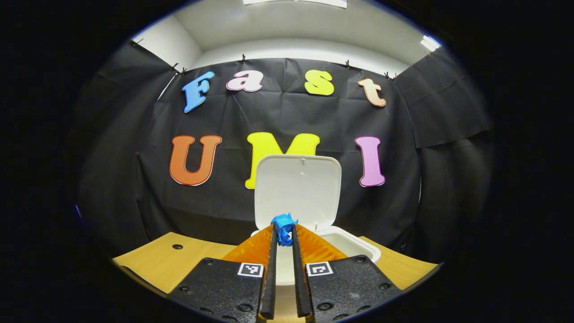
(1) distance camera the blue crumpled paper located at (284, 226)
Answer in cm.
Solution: About 13.2 centimeters.
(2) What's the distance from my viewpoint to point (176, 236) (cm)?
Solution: Approximately 48.0 centimeters.
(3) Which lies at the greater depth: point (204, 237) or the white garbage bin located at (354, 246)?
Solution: Point (204, 237) sits farther back.
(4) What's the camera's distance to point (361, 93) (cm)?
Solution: Roughly 75.2 centimeters.
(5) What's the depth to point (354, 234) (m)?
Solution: Roughly 0.641 meters.
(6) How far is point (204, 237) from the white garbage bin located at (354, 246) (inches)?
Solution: I'd say 26.1 inches.
